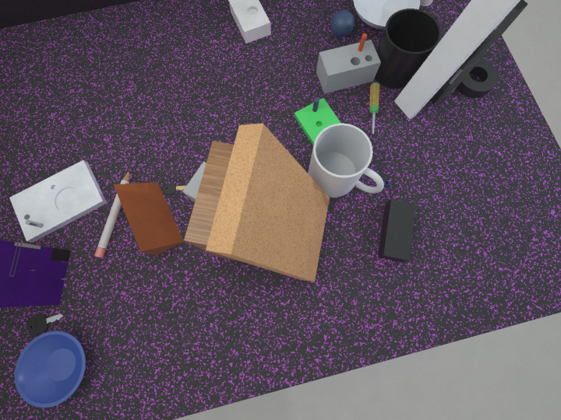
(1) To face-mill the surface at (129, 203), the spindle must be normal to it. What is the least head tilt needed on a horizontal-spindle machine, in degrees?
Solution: 42
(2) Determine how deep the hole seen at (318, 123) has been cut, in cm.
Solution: 0.8
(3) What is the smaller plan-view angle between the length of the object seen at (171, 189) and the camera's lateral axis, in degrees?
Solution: 3
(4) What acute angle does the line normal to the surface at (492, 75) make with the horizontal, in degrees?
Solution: 89
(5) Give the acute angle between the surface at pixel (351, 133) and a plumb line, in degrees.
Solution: 0
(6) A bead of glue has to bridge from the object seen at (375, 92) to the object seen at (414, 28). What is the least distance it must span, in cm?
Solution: 1.0
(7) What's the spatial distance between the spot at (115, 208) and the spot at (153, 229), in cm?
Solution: 8.3
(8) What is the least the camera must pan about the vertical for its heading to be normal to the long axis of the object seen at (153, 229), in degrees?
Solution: 63
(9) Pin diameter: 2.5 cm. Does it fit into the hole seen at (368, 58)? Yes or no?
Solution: no
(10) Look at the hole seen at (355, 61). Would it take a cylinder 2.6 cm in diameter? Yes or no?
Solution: no
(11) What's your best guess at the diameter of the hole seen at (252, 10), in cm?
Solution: 2.0
